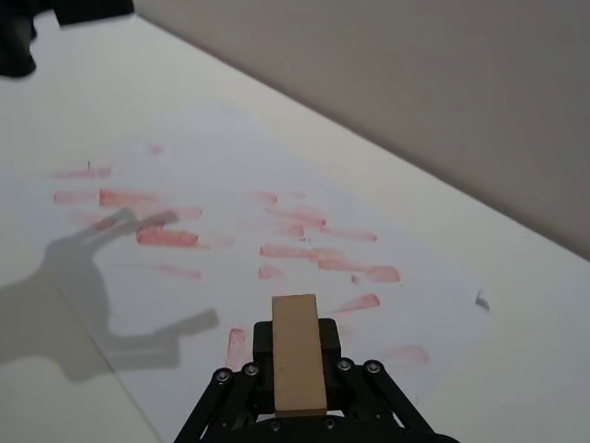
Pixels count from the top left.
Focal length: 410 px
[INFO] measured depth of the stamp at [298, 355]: 5.7 inches
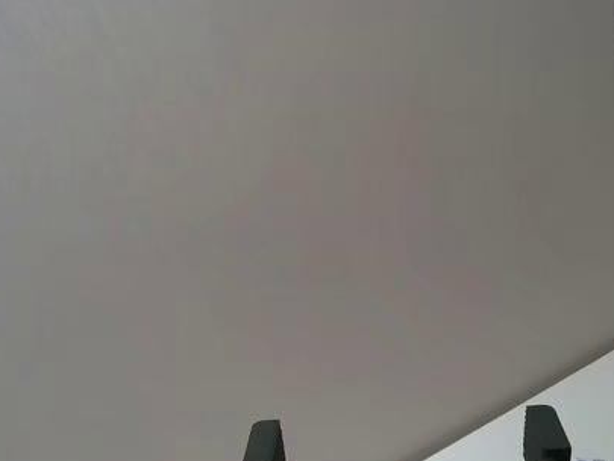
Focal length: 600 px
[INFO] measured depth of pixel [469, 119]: 17.4 inches
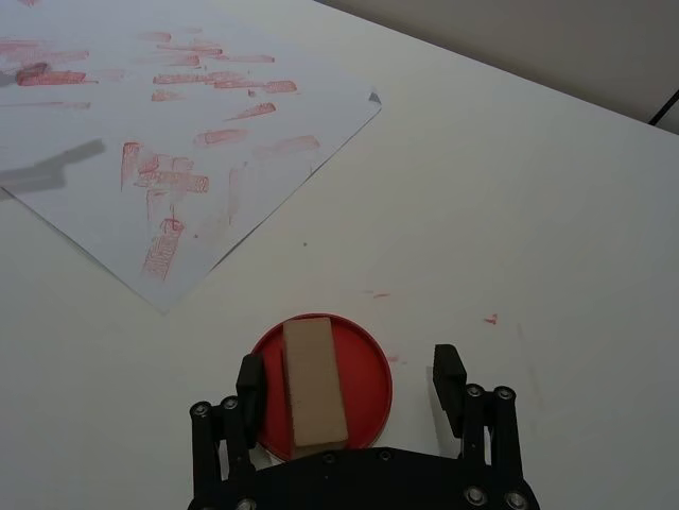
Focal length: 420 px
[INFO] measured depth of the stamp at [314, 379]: 6.4 inches
